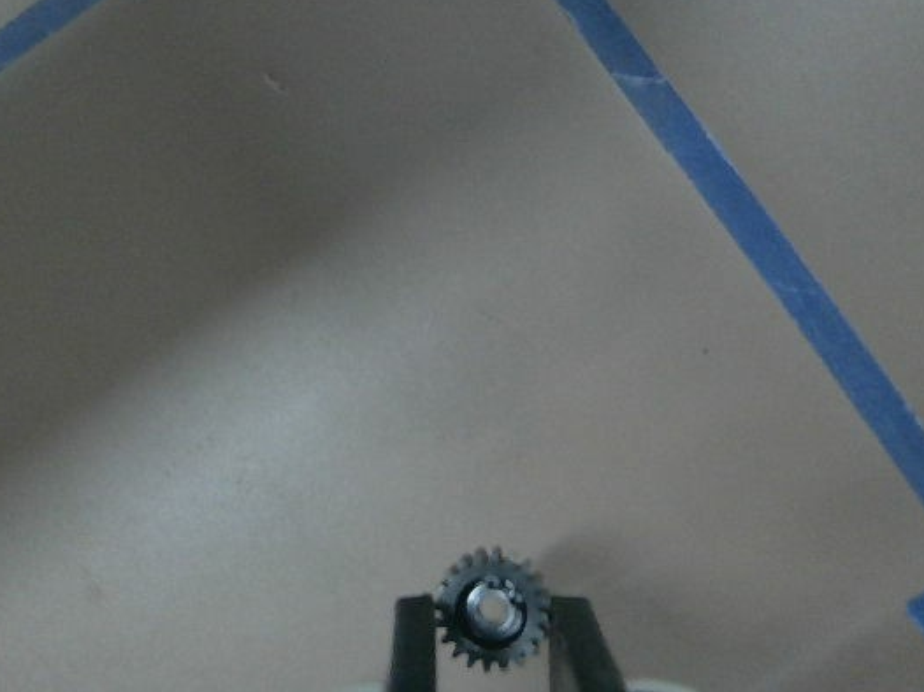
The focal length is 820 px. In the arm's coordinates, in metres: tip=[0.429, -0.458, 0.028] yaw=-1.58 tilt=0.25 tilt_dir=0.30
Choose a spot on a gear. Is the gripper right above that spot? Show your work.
Gear: pixel (492, 601)
Going straight down, the gripper lands at: (492, 648)
Offset right in the image ≈ 0.000 m
Offset up in the image ≈ 0.010 m
Image right, in the arm's axes = (cos(yaw), sin(yaw)) = (cos(-1.58), sin(-1.58)) = (-0.009, -1.000)
Image up, in the arm's axes = (-sin(yaw), cos(yaw)) = (1.000, -0.009)
Move = offset right × image right + offset up × image up = 0.000 × (-0.009, -1.000) + 0.010 × (1.000, -0.009) = (0.010, 0.000) m
New position = tip + move = (0.429, -0.458) + (0.010, 0.000) = (0.439, -0.458) m
Length of the move = √(0.010² + 0.000²) = 0.010 m
Lined up (within 0.02 m)? 0.010 < 0.02, so yes
